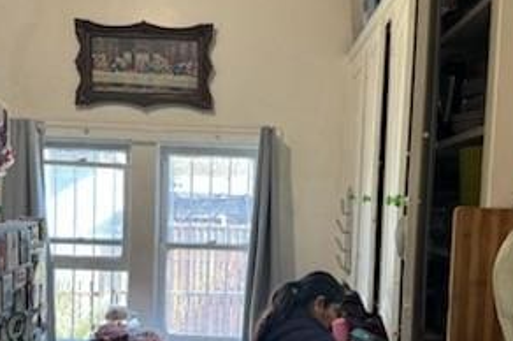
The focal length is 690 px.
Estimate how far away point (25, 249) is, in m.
1.828
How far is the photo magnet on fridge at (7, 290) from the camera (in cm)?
169.4
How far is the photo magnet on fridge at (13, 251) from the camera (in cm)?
174.3
